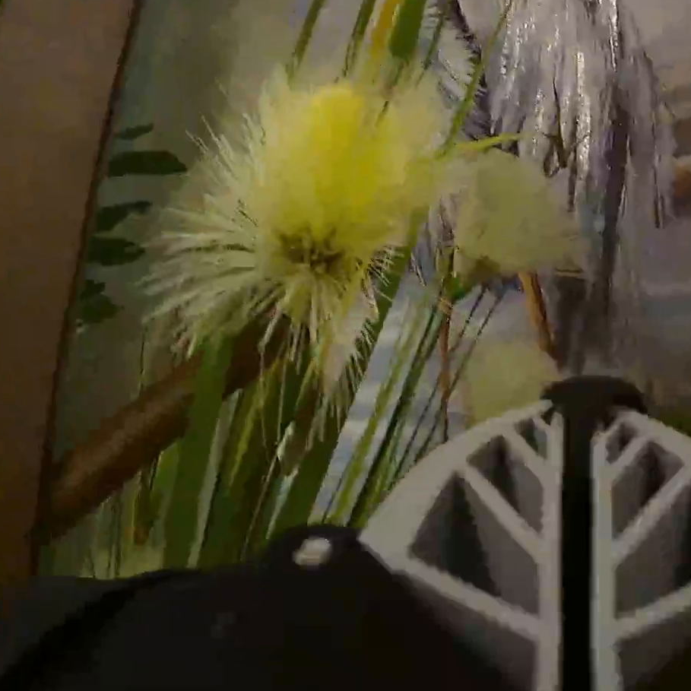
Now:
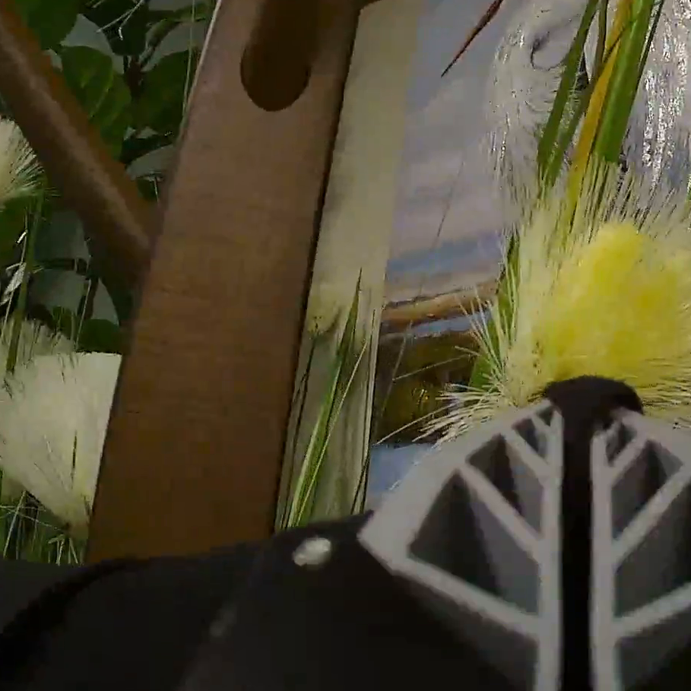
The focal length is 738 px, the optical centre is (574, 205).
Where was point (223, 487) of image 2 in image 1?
[24, 307]
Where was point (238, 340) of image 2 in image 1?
[40, 188]
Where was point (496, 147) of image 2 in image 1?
hidden
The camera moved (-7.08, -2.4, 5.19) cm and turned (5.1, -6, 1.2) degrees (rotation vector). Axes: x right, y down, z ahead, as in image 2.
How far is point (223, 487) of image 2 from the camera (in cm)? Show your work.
In image 1: (24, 307)
Lens distortion: too large to triangulate
Depth ≈ 23.4 cm
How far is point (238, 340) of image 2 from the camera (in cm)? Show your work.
In image 1: (40, 188)
Lens distortion: too large to triangulate
Depth ≈ 25.3 cm
